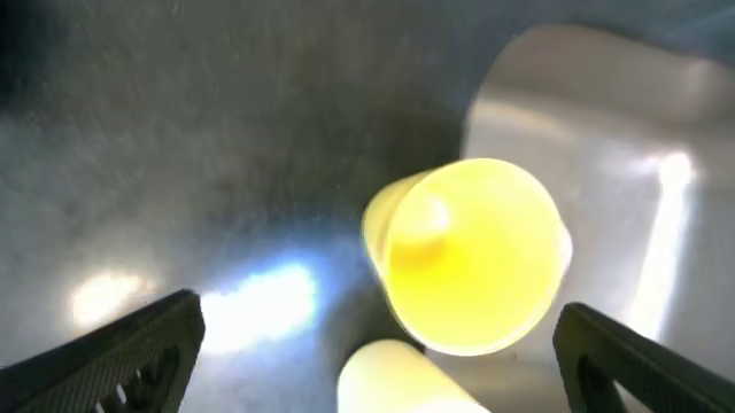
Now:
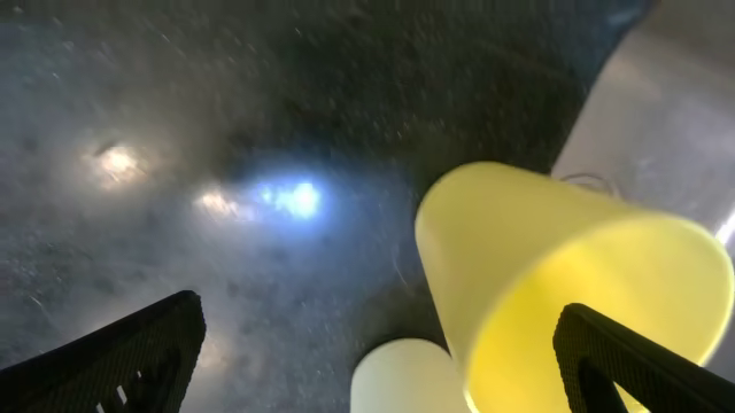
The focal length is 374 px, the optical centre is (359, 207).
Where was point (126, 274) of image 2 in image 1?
hidden
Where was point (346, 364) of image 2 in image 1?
[330, 374]
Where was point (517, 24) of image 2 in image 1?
[403, 86]
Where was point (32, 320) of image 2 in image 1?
hidden
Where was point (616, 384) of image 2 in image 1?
on the gripper
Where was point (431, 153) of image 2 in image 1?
[364, 180]
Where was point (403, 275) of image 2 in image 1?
[364, 282]
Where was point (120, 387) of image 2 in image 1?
on the gripper
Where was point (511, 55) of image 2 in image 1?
[405, 106]
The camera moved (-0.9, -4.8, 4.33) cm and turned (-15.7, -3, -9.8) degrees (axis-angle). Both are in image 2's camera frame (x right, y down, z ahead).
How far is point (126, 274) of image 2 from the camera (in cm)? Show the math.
Same point in image 1: hidden, so can't triangulate
Depth by eye ≈ 14.9 cm
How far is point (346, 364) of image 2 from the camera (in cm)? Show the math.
Same point in image 1: (330, 374)
Lens distortion: small
Corrected for the turn = (330, 374) rotated by (15.7, 3, 9.8) degrees = (334, 257)
Parallax in y = 257 - 364 = -107 px
Pixels from centre = 257 - 207 = 50 px
Depth = (focal length * move down - pixels from centre * move ahead) / parallax = (374 * (-4.8) - 50 * 4.33) / (-107) = (-1795.2 - 216.5) / (-107) = -2011.7 / (-107) = 18.8 cm
